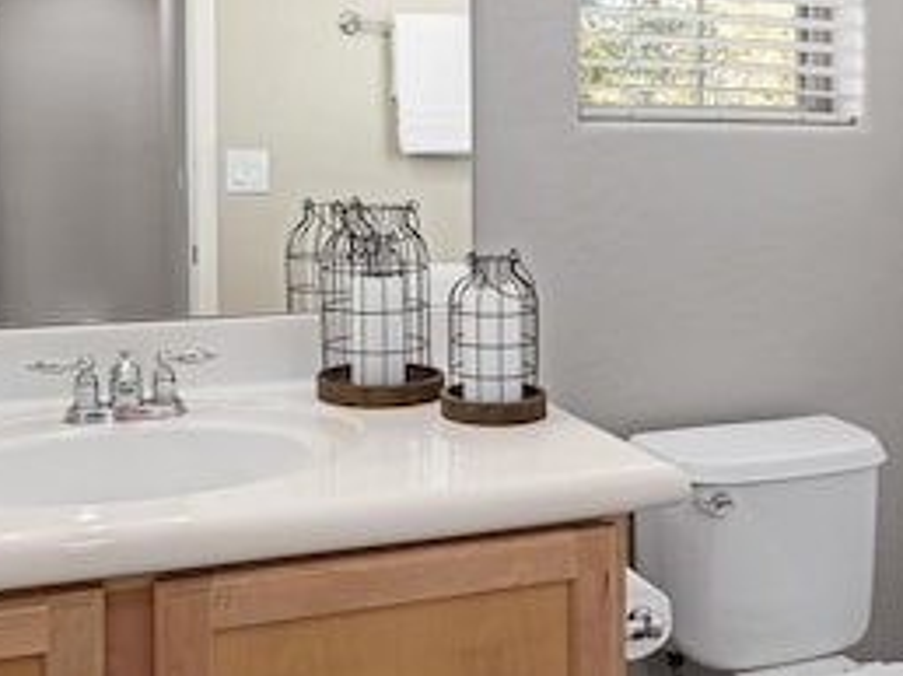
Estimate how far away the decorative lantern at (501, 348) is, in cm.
142.7
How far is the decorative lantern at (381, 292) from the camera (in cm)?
154.7
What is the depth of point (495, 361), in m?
1.416
